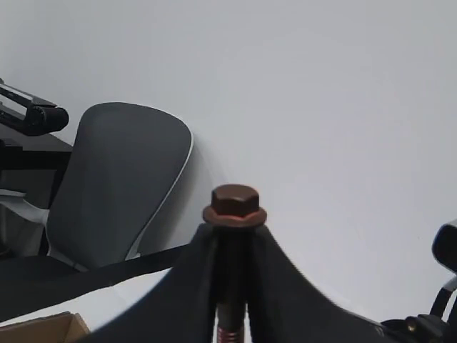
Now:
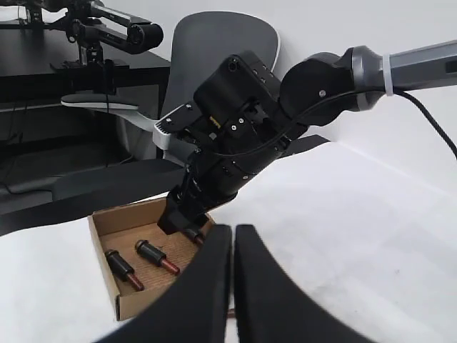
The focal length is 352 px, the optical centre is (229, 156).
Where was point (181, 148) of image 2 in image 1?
[71, 245]
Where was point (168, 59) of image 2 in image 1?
[71, 144]
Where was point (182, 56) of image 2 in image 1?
[87, 144]
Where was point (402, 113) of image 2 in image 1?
[306, 218]
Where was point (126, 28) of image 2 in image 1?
[25, 109]
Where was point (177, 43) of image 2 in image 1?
[83, 129]
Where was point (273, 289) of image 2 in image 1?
on the gripper
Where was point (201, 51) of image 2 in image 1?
[109, 140]
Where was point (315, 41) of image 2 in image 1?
[227, 143]
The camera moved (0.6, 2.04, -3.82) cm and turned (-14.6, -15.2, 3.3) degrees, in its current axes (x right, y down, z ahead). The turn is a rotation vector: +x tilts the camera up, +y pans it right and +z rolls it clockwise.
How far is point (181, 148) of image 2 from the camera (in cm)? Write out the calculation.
Match in image 1: (71, 245)
Lens distortion: small
Without the rotation = (71, 245) rotated by (14.6, 15.2, -3.3) degrees = (179, 155)
Parallax in y = 155 - 148 = 7 px, too small to triangulate
Estimated depth ≈ 126.2 cm
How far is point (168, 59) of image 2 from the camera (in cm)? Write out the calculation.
Match in image 1: (71, 144)
Lens distortion: small
Without the rotation = (71, 144) rotated by (14.6, 15.2, -3.3) degrees = (167, 62)
Parallax in y = 62 - 59 = 3 px, too small to triangulate
Estimated depth ≈ 151.1 cm
